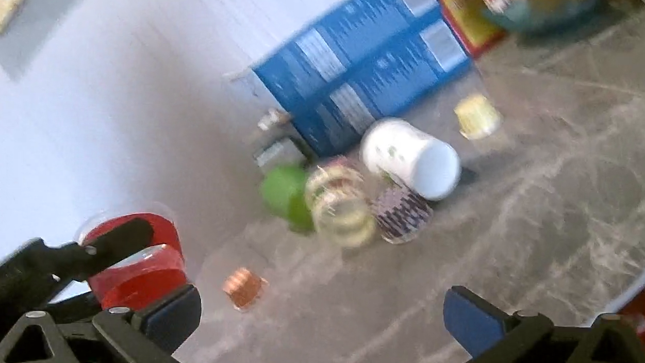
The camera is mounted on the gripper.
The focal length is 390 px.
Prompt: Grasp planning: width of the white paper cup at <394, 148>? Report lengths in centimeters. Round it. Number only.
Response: 5

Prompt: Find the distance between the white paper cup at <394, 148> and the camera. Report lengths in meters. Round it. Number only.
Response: 0.34

